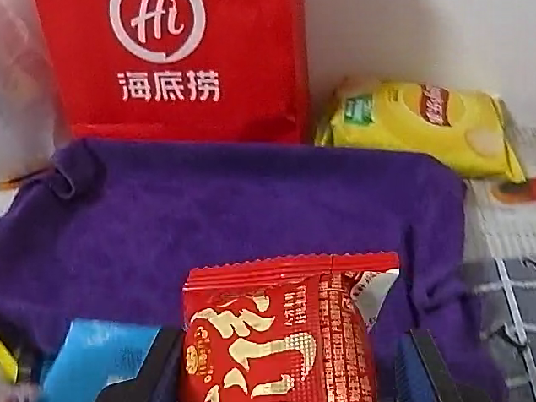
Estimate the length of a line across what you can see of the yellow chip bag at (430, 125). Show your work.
True size ~ 17.4 cm
Edge pixels: (332, 102), (514, 145)
Size in pixels = sqrt((514 - 332)**2 + (145 - 102)**2) = 187 px
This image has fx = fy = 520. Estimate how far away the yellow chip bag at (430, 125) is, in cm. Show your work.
Depth = focal length * true size / size in pixels = 520 * 17.4 / 187 = 48.4 cm
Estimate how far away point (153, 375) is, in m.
0.09
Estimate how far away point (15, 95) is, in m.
0.44
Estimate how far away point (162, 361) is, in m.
0.10
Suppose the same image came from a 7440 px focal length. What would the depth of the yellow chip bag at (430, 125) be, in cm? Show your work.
Depth = focal length * true size / size in pixels = 7440 * 17.4 / 187 = 692.3 cm
